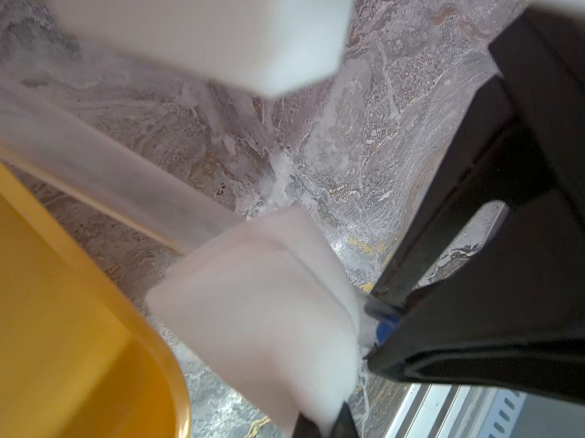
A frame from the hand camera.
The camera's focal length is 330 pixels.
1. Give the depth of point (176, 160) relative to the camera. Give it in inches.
Roughly 7.6in from the viewpoint.
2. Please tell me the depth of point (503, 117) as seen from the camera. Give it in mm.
The camera is 66mm from point (503, 117).
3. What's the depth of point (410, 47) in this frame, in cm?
That's 24.9cm.
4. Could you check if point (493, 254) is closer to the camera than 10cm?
yep
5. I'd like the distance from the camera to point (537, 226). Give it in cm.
It's about 4.9cm away.
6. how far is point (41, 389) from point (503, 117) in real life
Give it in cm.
Around 21.2cm.
